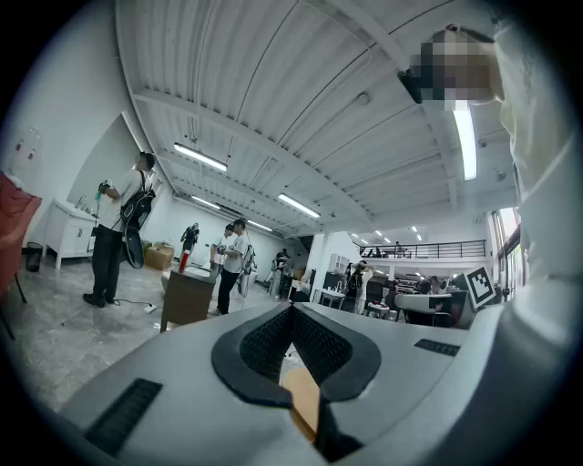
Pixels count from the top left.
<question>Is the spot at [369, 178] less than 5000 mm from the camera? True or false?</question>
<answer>True</answer>
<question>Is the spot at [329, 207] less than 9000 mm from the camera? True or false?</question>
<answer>True</answer>
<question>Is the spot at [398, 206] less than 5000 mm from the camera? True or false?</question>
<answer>True</answer>
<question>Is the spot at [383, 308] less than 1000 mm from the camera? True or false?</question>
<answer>False</answer>
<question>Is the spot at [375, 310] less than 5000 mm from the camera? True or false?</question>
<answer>True</answer>
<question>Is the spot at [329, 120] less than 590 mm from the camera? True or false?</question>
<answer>False</answer>
